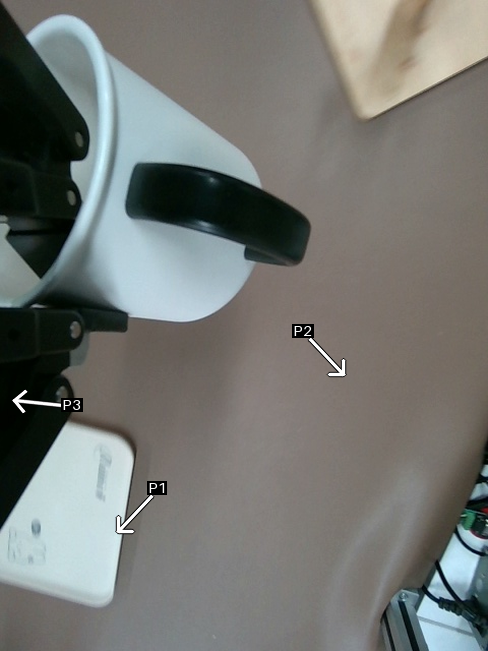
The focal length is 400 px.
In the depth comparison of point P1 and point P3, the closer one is point P3.
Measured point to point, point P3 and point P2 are forty-four centimetres apart.
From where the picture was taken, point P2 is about fifty centimetres away.
